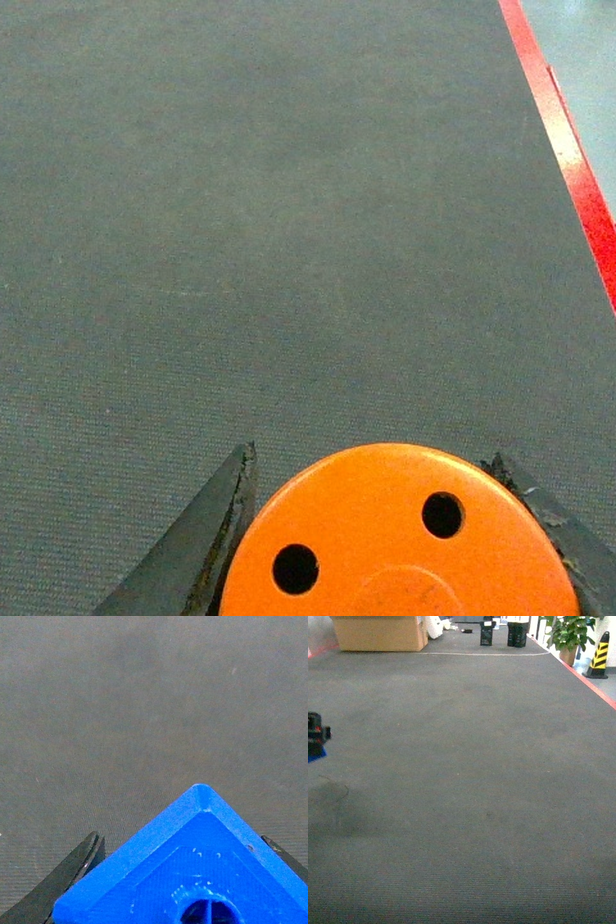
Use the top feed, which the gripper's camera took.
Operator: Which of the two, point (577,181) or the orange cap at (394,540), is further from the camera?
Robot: point (577,181)
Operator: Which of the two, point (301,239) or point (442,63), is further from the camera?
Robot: point (442,63)
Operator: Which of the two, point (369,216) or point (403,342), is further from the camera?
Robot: point (369,216)
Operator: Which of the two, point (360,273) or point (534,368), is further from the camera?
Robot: point (360,273)
